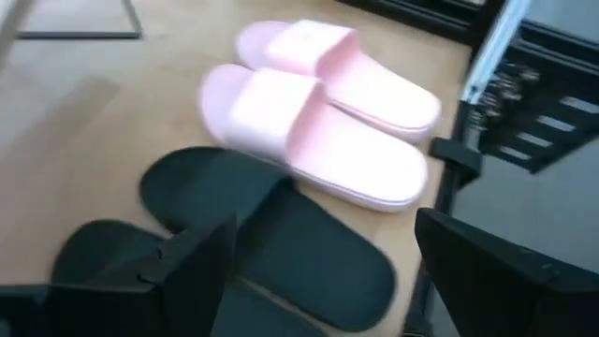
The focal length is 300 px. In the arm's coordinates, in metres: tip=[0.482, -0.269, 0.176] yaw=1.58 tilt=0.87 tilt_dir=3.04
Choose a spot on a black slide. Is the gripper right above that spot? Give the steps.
Black slide: at (302, 256)
Going straight down, the gripper lands at: (290, 287)
Gap right in the picture ≈ 0.010 m
Gap up in the picture ≈ 0.026 m
Picture right, in the arm's axes = (cos(yaw), sin(yaw)) = (cos(1.58), sin(1.58)) = (-0.009, 1.000)
Picture up, in the arm's axes = (-sin(yaw), cos(yaw)) = (-1.000, -0.009)
Move = gap right × picture right + gap up × picture up = 0.010 × (-0.009, 1.000) + 0.026 × (-1.000, -0.009) = (-0.026, 0.010) m
New position = tip + move = (0.482, -0.269) + (-0.026, 0.010) = (0.456, -0.259) m
Distance to move = √((-0.026)² + 0.010²) = 0.028 m
Lined up (within 0.02 m)? 0.028 ≥ 0.02, so no
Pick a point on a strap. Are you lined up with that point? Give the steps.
Strap: at (229, 190)
Going straight down, the gripper lands at: (290, 287)
Gap right in the picture ≈ -0.052 m
Gap up in the picture ≈ 0.067 m
Picture right, in the arm's axes = (cos(yaw), sin(yaw)) = (cos(1.58), sin(1.58)) = (-0.009, 1.000)
Picture up, in the arm's axes = (-sin(yaw), cos(yaw)) = (-1.000, -0.009)
Move = gap right × picture right + gap up × picture up = -0.052 × (-0.009, 1.000) + 0.067 × (-1.000, -0.009) = (-0.067, -0.053) m
New position = tip + move = (0.482, -0.269) + (-0.067, -0.053) = (0.415, -0.322) m
Distance to move = √((-0.067)² + (-0.053)²) = 0.085 m
Lined up (within 0.02 m)? 0.085 ≥ 0.02, so no
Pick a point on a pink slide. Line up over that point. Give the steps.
Pink slide: at (311, 48)
Going straight down, the gripper lands at: (290, 287)
Gap right in the picture ≈ 0.013 m
Gap up in the picture ≈ 0.236 m
Picture right, in the arm's axes = (cos(yaw), sin(yaw)) = (cos(1.58), sin(1.58)) = (-0.009, 1.000)
Picture up, in the arm's axes = (-sin(yaw), cos(yaw)) = (-1.000, -0.009)
Move = gap right × picture right + gap up × picture up = 0.013 × (-0.009, 1.000) + 0.236 × (-1.000, -0.009) = (-0.236, 0.011) m
New position = tip + move = (0.482, -0.269) + (-0.236, 0.011) = (0.246, -0.258) m
Distance to move = √((-0.236)² + 0.011²) = 0.236 m
Lined up before the move (within 0.02 m)? 0.236 ≥ 0.02, so no
